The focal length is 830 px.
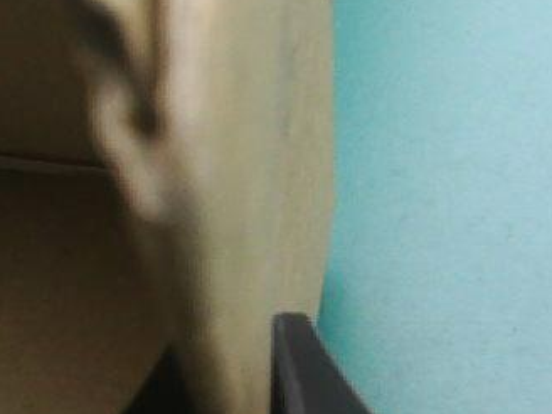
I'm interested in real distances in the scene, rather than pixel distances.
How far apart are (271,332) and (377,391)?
13.9 cm

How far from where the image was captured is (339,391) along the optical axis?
0.097 m

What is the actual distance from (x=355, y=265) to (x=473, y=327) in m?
0.039

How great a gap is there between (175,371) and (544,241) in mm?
184

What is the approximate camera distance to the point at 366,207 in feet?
0.889

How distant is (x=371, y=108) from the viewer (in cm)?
29.0

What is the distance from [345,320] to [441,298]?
0.029 metres

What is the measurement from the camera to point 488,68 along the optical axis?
293 millimetres

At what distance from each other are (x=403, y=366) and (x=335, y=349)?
0.020 m

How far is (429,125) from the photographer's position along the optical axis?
28.4cm

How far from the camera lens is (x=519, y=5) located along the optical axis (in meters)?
0.305

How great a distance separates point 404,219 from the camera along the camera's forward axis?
0.267 m

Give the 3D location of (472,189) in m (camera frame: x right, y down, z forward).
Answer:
(0.063, -0.006, 0.270)

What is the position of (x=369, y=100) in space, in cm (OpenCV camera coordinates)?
(3.3, -3.8, 29.2)

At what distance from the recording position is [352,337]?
0.250 metres

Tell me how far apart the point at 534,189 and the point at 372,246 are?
5.4 cm

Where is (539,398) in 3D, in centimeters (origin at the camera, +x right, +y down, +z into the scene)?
(7.2, 5.2, 23.6)

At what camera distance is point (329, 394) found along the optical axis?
0.314 feet
